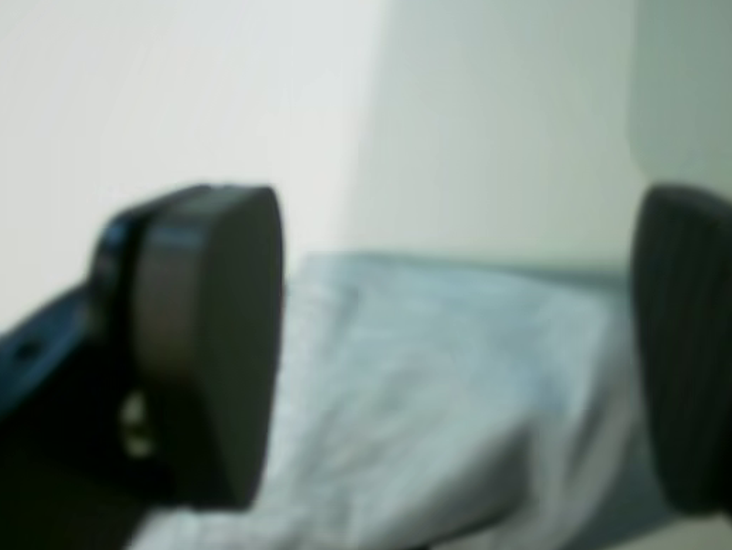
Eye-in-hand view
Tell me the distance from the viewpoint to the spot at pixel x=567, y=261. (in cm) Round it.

Approximately 31 centimetres

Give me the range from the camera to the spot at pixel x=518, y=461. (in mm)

Approximately 291 millimetres

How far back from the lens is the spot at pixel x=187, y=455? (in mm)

Approximately 88 millimetres

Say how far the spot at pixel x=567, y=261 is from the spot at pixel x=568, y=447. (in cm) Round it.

Approximately 8 centimetres

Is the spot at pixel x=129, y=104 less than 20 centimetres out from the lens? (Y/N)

N

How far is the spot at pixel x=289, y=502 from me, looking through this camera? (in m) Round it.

Approximately 0.30 metres

